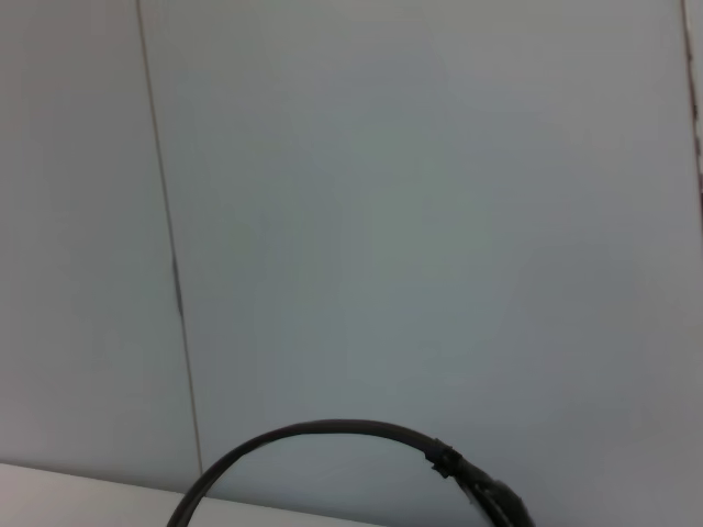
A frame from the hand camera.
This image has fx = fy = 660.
Q1. Compute the depth of pixel (588, 507) in camera coordinates. Round it. Tell me briefly.
A1. It's about 43 cm away.

Q2. From the camera's point of view, is pixel (613, 83) or pixel (203, 291) farther away? Tell me briefly.
A2. I think pixel (203, 291).

Q3. From this vantage point, how far off is pixel (614, 144)? Round it. Tell me briefly.
A3. It's about 40 cm away.

Q4. Of the two, pixel (320, 360) and pixel (597, 63), which one is farther back? Tell me briefly.
A4. The farther one is pixel (320, 360).

Q5. Where along the depth axis is pixel (645, 438), counting from the camera? Round it. Tell me briefly.
A5. About 41 cm from the camera.

Q6. How far off is pixel (597, 63) from pixel (645, 438)? Round it. Tell me briefly.
A6. It comes to 23 cm.

